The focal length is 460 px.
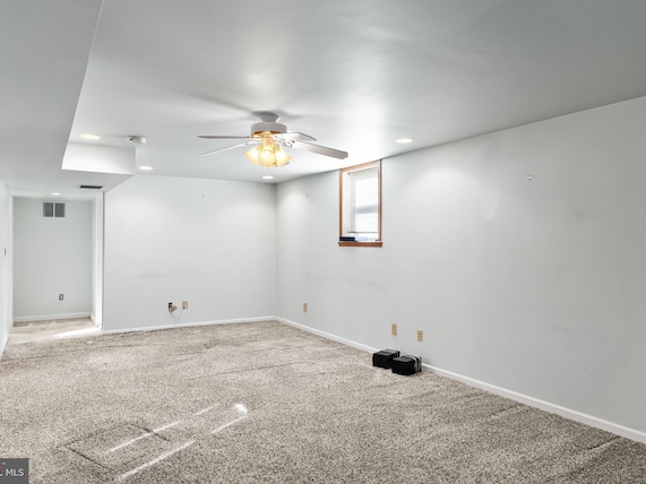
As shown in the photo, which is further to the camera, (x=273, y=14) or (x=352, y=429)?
(x=352, y=429)

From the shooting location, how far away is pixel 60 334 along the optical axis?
640cm

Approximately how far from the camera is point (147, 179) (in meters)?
6.75

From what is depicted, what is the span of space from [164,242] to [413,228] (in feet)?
12.7

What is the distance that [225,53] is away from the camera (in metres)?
2.41

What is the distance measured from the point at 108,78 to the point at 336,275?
4067 millimetres

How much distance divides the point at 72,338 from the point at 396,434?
4838 mm

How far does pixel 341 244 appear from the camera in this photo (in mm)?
6152

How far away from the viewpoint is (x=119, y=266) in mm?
6554

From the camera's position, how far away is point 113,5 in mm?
1903

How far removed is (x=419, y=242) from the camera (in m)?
4.91

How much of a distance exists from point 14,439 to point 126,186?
4.29 m

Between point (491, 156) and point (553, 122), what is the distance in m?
0.60

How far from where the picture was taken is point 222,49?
235 cm

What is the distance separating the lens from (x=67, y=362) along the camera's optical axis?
16.2ft

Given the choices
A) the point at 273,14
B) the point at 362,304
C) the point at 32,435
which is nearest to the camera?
the point at 273,14

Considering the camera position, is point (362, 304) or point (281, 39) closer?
point (281, 39)

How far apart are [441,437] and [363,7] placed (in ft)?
8.74

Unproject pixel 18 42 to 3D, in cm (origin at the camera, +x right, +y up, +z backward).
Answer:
(-104, 68, -155)

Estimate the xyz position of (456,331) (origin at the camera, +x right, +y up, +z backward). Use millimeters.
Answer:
(1285, -867, -4492)

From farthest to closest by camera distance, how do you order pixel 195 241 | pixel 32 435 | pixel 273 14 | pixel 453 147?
pixel 195 241, pixel 453 147, pixel 32 435, pixel 273 14

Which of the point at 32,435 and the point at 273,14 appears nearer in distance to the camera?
the point at 273,14

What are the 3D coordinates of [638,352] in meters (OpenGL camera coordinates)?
(2.13, -0.74, -3.17)
